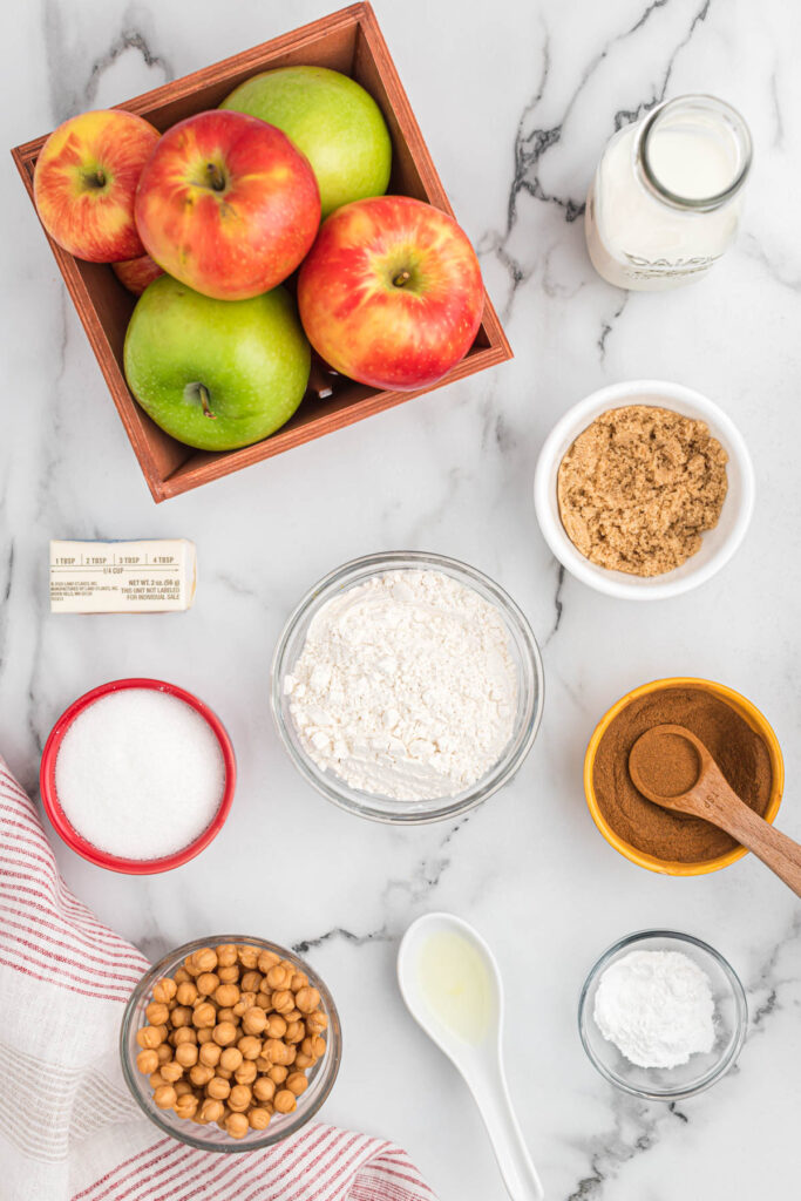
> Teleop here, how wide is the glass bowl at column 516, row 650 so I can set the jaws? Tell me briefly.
The glass bowl at column 516, row 650: about 0.120 metres.
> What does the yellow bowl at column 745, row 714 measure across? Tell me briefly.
It measures about 0.085 metres.
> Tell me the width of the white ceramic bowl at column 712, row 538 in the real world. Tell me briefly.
About 0.093 metres across.
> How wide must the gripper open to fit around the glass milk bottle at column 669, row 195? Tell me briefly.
0.060 metres or so.
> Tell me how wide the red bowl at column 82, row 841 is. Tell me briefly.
My estimate is 0.085 metres.
